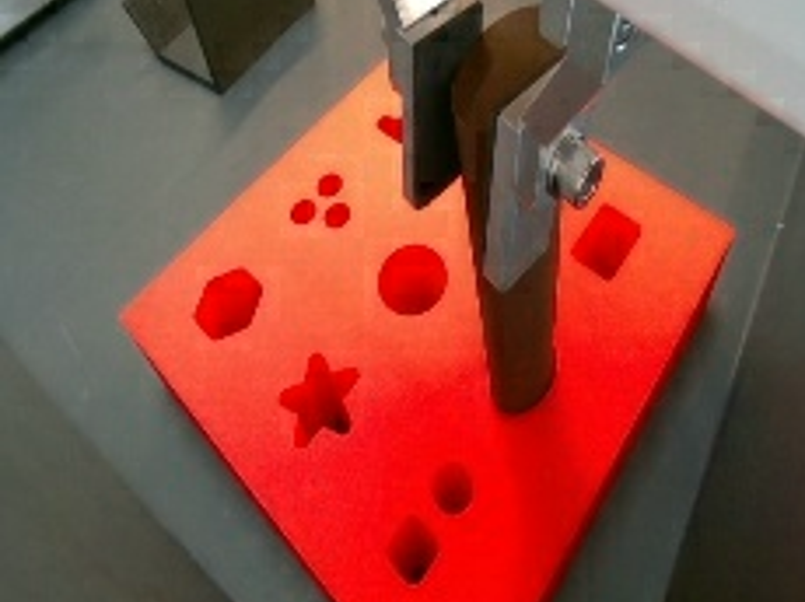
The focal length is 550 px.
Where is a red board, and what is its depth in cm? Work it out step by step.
Position in the image: (323, 337)
Endpoints: (173, 264), (603, 492)
Size in the image = √((603 − 173)² + (492 − 264)²) = 487 px
Actual size ≈ 23.5 cm
Depth = focal length × actual size ÷ size in the image = 550 × 23.5 ÷ 487 = 26.5 cm
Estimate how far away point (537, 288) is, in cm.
17.0
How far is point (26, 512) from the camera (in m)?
0.242
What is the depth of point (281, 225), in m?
0.304
